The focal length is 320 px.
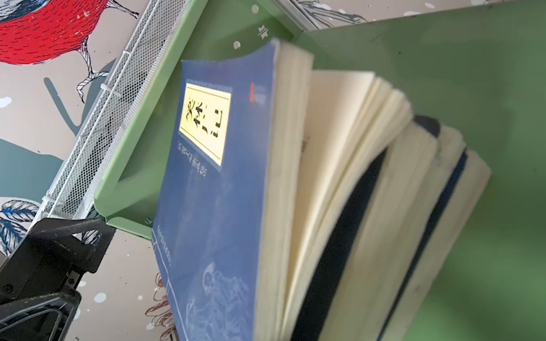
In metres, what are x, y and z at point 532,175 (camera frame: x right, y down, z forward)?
(0.084, 0.002, 0.107)

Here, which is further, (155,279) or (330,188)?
(155,279)

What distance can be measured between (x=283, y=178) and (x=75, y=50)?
620 millimetres

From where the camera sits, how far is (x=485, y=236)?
11.0 cm

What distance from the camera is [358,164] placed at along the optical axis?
7.8cm

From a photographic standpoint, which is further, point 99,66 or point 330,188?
point 99,66

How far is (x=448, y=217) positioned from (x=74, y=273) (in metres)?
0.34

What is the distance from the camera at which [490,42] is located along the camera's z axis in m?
0.14

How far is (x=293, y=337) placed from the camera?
9.8cm

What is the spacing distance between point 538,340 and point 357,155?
2.90 inches

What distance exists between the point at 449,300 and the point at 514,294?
19 mm

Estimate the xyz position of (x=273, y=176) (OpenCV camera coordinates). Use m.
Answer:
(0.000, 0.002, 0.078)

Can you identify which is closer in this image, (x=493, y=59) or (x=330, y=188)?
(x=330, y=188)

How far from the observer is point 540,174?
10.6 cm

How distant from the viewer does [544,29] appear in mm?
122

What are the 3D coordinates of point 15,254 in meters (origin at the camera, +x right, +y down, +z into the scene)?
(-0.220, 0.068, 0.267)

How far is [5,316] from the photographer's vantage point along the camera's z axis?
0.21 metres

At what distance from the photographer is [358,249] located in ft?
0.31

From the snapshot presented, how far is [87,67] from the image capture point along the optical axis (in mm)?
570

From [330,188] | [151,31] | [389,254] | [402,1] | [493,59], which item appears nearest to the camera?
[330,188]

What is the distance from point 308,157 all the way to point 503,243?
74mm

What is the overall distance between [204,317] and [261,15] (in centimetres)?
21.8

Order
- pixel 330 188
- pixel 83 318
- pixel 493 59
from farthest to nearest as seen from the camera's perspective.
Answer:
pixel 83 318, pixel 493 59, pixel 330 188
